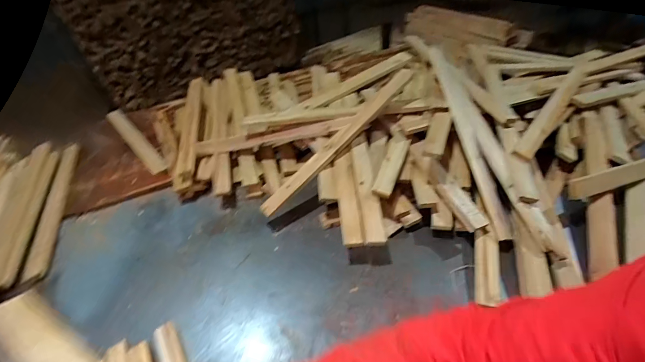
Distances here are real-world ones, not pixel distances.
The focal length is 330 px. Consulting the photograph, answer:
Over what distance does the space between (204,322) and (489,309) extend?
0.50 m

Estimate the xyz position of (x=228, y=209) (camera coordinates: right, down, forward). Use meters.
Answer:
(-0.237, 0.071, 0.822)

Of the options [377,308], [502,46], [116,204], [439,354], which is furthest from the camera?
[502,46]

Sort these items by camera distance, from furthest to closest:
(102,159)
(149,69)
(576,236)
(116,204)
1. (149,69)
2. (102,159)
3. (116,204)
4. (576,236)

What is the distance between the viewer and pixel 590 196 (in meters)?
0.68

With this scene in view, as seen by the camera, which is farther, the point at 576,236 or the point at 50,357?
the point at 576,236

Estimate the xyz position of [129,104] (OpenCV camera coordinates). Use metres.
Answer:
(-1.345, -0.534, 2.287)

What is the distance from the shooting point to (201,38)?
7.417ft

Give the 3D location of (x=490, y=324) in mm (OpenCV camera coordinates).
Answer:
(161, 137, 314)

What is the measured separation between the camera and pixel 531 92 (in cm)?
87.1

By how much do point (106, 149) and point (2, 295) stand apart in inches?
19.21

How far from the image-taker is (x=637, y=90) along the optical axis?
95.5 centimetres

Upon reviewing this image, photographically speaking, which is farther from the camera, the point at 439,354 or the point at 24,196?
the point at 24,196

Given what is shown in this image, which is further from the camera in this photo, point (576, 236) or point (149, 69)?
point (149, 69)

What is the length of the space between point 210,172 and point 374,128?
428mm

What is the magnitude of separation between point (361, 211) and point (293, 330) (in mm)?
262

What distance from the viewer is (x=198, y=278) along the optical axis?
697mm

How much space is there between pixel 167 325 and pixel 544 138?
34.61 inches

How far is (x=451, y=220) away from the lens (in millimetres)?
695

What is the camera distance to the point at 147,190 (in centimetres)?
87.9

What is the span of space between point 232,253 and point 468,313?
1.717 feet

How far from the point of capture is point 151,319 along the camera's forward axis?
2.077ft

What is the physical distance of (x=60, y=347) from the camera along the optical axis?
33.0 centimetres
